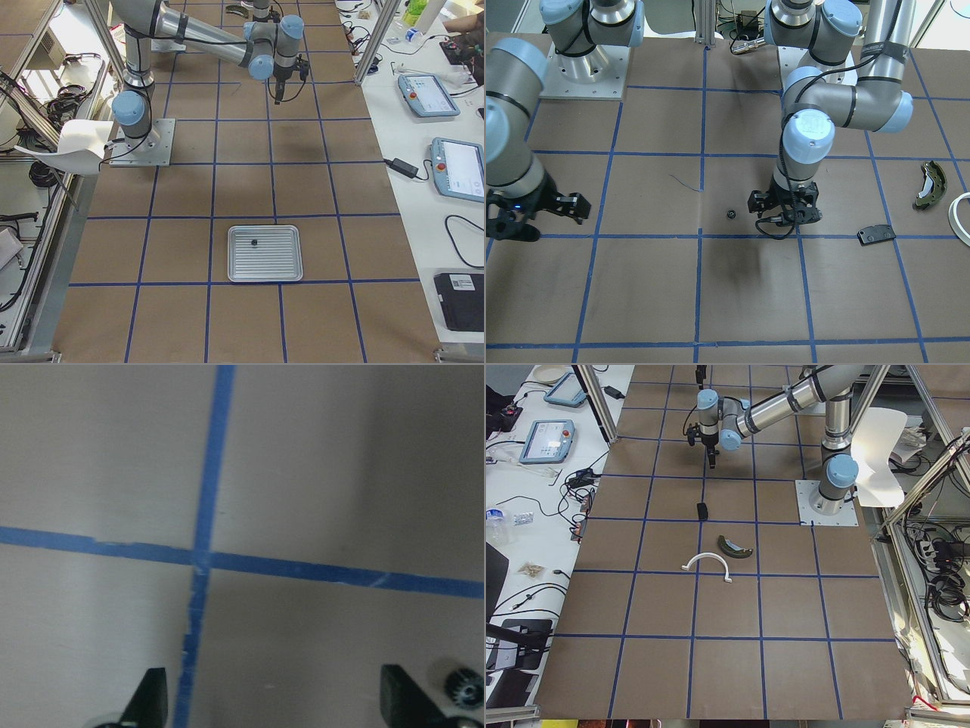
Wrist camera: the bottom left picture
**Where does the blue tape crossing near [201, 559] lie vertically with respect to the gripper's line of approach, according to the wrist camera? In meters, please.**
up 0.045 m

**Is the blue tape crossing near [201, 559] left or right of the gripper, and by how much? In meters, please.**
left 0.038 m

**if the hand moves 0.04 m straight ahead, does it still fall short of the blue tape crossing near [201, 559]**
yes

